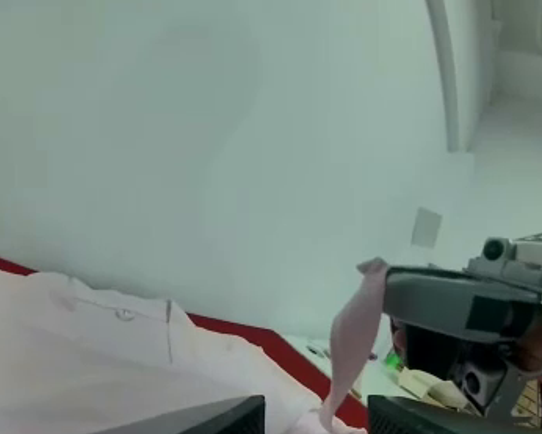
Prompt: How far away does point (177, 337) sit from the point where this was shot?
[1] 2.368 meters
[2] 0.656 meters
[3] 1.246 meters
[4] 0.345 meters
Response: 4

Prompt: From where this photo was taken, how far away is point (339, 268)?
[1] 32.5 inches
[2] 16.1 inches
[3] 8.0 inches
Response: 1

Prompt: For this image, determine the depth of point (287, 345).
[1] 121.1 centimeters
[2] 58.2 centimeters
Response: 2

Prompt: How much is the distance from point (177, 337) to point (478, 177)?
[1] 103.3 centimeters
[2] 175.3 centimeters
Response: 2

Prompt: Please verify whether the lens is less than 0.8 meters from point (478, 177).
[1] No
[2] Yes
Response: 1

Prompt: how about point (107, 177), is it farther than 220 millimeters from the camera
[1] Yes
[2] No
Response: 1

